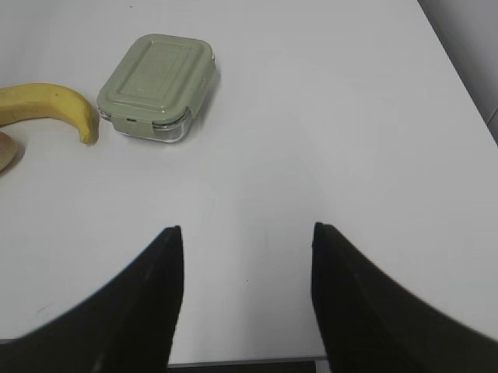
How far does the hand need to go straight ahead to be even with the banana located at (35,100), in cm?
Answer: 34.3 centimetres
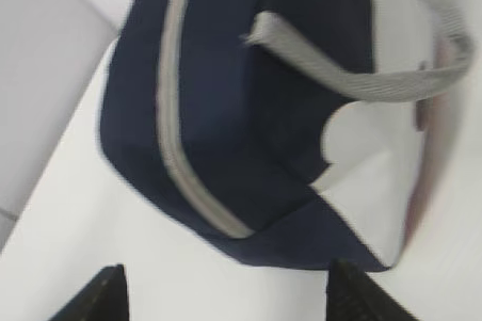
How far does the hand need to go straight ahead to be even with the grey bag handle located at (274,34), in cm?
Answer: 16.1 centimetres
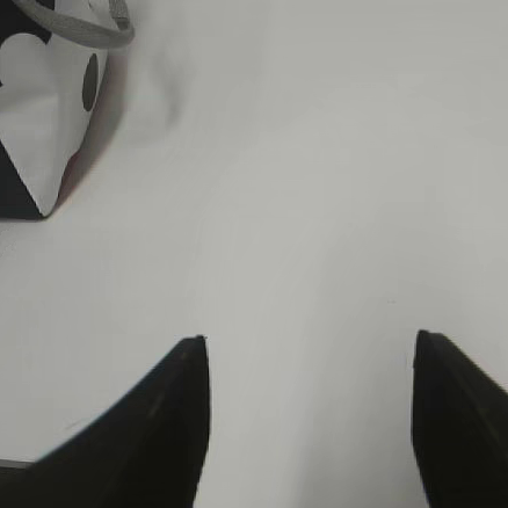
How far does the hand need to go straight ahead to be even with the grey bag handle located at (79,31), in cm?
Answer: 29.1 centimetres
